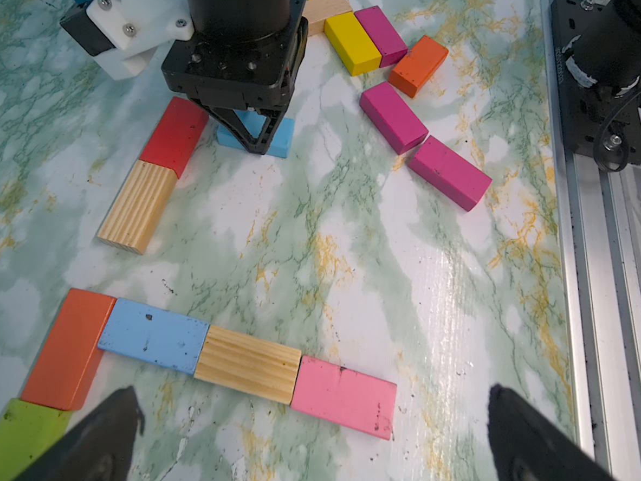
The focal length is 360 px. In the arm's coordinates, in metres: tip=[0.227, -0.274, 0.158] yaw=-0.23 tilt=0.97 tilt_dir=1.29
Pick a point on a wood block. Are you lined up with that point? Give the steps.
Wood block: pixel (243, 363)
Spot straight below the gripper: (288, 411)
Gap right in the image ≈ -0.028 m
Gap up in the image ≈ 0.024 m
Image right, in the arm's axes = (cos(yaw), sin(yaw)) = (cos(-0.23), sin(-0.23)) = (0.974, -0.228)
Image up, in the arm's axes = (-sin(yaw), cos(yaw)) = (0.228, 0.974)
Move = gap right × image right + gap up × image up = -0.028 × (0.974, -0.228) + 0.024 × (0.228, 0.974) = (-0.022, 0.030) m
Goal = tip + move = (0.227, -0.274) + (-0.022, 0.030) = (0.205, -0.244) m
Distance to move = √((-0.022)² + 0.030²) = 0.037 m
Lined up (within 0.02 m)? 0.037 ≥ 0.02, so no
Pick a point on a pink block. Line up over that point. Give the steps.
Pink block: pixel (337, 394)
Spot straight below the gripper: (288, 411)
Gap right in the image ≈ 0.028 m
Gap up in the image ≈ 0.009 m
Image right, in the arm's axes = (cos(yaw), sin(yaw)) = (cos(-0.23), sin(-0.23)) = (0.974, -0.228)
Image up, in the arm's axes = (-sin(yaw), cos(yaw)) = (0.228, 0.974)
Move = gap right × image right + gap up × image up = 0.028 × (0.974, -0.228) + 0.009 × (0.228, 0.974) = (0.029, 0.002) m
Goal = tip + move = (0.227, -0.274) + (0.029, 0.002) = (0.256, -0.272) m
Distance to move = √(0.029² + 0.002²) = 0.029 m
Lined up before the move (within 0.02 m)? 0.029 ≥ 0.02, so no
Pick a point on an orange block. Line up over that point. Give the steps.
Orange block: pixel (70, 356)
Spot straight below the gripper: (288, 411)
Gap right in the image ≈ -0.129 m
Gap up in the image ≈ 0.026 m
Image right, in the arm's axes = (cos(yaw), sin(yaw)) = (cos(-0.23), sin(-0.23)) = (0.974, -0.228)
Image up, in the arm's axes = (-sin(yaw), cos(yaw)) = (0.228, 0.974)
Move = gap right × image right + gap up × image up = -0.129 × (0.974, -0.228) + 0.026 × (0.228, 0.974) = (-0.120, 0.055) m
Goal = tip + move = (0.227, -0.274) + (-0.120, 0.055) = (0.107, -0.219) m
Distance to move = √((-0.120)² + 0.055²) = 0.132 m
Lined up before the move (within 0.02 m)? 0.132 ≥ 0.02, so no
